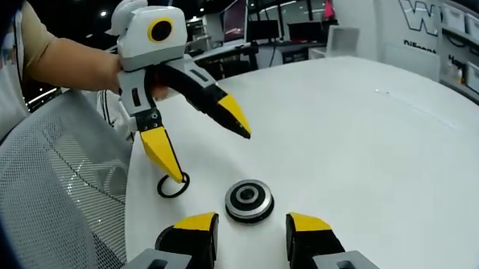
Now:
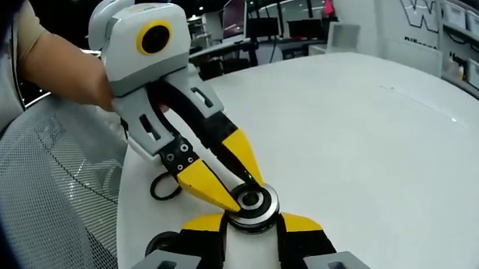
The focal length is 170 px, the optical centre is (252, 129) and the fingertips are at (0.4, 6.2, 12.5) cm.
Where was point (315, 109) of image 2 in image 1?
[312, 113]
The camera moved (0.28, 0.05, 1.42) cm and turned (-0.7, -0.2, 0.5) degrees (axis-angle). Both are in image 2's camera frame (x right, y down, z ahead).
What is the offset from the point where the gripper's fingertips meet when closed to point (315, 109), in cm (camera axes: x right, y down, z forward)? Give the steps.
In image 1: (312, 113)
Lens distortion: small
Without the rotation = (312, 113) rotated by (0.7, 0.2, -0.5) degrees = (313, 110)
Shift in x = 313 − 315 = -2 px, too small to triangulate
Depth by eye ≈ 27.3 cm
Right of the camera ≈ 10.8 cm
Down from the camera ≈ -3.5 cm
Offset = (right, down, depth) − fingertips = (10.8, -3.5, 27.3) − (0.4, 6.2, 12.5) = (10.4, -9.7, 14.8) cm
If I closed now, would that point be between the fingertips? no
